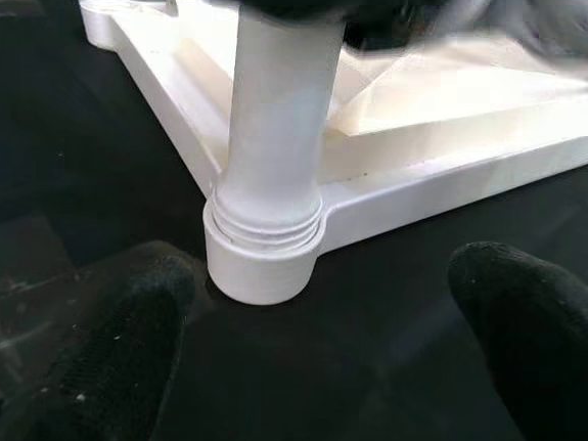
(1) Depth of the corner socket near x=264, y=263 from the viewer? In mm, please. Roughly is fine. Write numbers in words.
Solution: One hundred seventy-nine millimetres.
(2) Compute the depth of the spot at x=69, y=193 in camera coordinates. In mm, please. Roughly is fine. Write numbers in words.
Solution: Two hundred thirty-six millimetres.
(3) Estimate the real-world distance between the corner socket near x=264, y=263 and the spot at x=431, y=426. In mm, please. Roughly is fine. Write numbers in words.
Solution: Ninety-three millimetres.
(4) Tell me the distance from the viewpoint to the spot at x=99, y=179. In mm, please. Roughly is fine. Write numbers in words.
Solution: Two hundred forty-eight millimetres.
